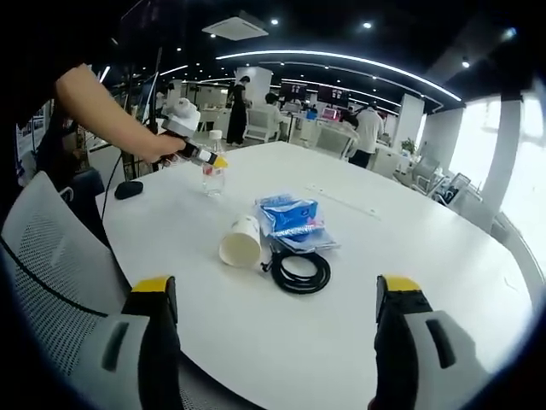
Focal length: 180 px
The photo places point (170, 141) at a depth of 31.8cm.
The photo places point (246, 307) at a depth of 22.7cm.
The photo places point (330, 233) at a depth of 41.1cm.
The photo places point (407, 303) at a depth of 6.2cm.
